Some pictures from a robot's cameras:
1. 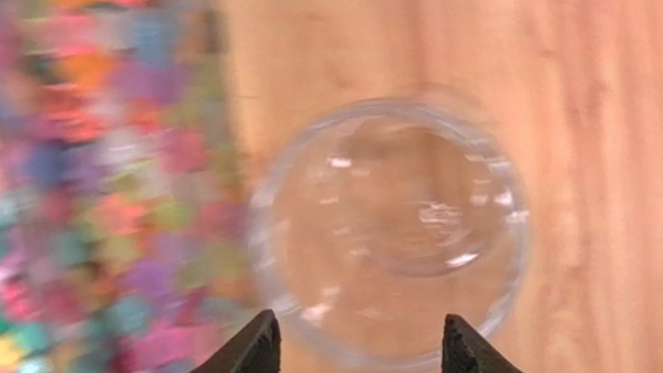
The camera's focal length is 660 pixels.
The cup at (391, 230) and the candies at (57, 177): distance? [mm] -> 162 mm
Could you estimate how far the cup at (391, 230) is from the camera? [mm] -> 295 mm
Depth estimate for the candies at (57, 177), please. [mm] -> 320 mm
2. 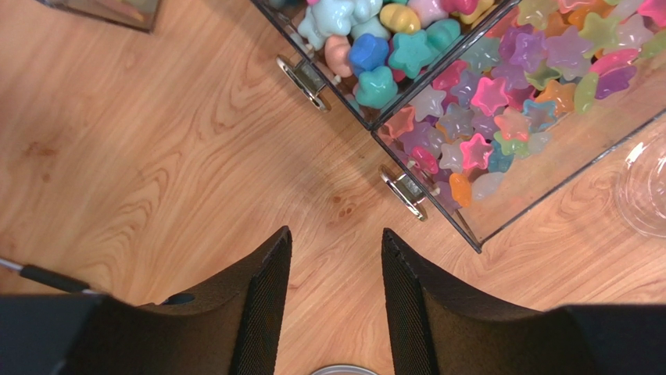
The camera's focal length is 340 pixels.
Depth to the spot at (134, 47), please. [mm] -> 218 mm
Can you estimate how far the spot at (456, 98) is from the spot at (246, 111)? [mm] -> 131 mm
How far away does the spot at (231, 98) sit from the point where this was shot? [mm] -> 221 mm
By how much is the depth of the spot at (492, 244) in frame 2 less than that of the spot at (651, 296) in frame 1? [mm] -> 42 mm
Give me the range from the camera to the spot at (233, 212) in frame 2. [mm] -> 244 mm
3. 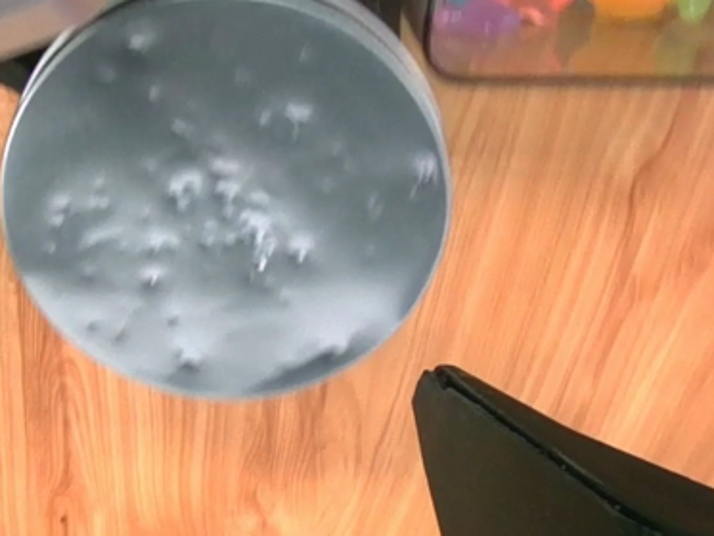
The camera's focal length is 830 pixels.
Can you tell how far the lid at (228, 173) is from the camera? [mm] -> 148 mm
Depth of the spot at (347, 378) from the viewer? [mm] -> 298 mm
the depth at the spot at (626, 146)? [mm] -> 267 mm
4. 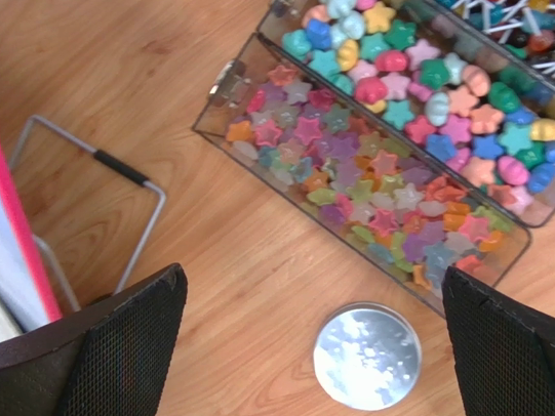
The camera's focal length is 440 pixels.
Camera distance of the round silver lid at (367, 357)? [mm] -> 344 mm
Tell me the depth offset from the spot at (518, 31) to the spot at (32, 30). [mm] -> 119 mm
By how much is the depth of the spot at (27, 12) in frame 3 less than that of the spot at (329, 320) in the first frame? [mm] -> 230 mm
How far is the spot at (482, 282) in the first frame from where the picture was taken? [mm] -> 289 mm
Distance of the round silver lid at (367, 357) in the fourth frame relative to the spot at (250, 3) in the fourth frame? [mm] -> 301 mm
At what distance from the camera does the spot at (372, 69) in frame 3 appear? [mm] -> 142 mm
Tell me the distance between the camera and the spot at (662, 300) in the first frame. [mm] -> 270 mm
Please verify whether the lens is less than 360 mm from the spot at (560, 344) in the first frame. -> Yep
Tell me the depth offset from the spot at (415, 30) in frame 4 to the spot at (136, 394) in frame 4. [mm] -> -211 mm
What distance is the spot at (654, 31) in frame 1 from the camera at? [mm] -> 254 mm
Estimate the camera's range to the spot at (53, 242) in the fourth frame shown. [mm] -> 425 mm
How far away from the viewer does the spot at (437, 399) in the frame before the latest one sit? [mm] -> 140 mm
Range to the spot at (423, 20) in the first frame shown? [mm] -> 276 mm
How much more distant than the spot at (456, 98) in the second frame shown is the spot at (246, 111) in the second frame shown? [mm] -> 31 mm
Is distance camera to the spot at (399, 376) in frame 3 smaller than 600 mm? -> Yep
